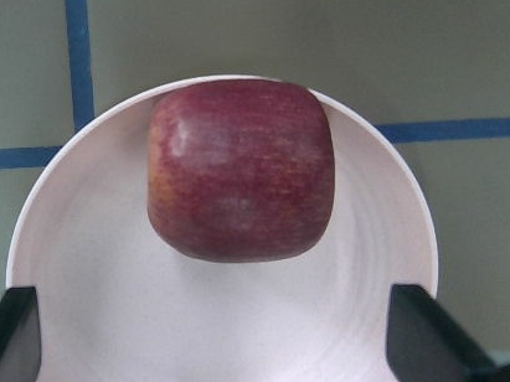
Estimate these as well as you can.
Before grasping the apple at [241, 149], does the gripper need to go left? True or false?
False
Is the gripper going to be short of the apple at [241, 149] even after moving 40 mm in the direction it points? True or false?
True
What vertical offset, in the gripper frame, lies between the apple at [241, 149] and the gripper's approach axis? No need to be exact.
Target offset 33 mm up.
